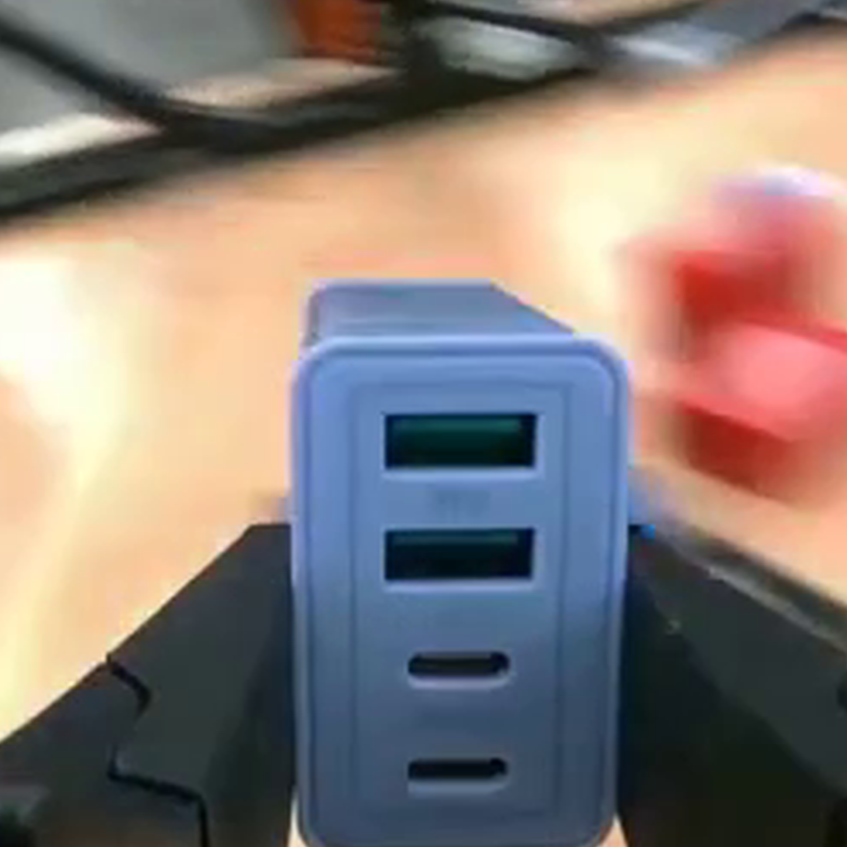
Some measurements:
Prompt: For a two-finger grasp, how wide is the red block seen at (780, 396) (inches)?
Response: 2.4in

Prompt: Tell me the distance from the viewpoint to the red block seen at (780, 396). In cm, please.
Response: 32.8cm

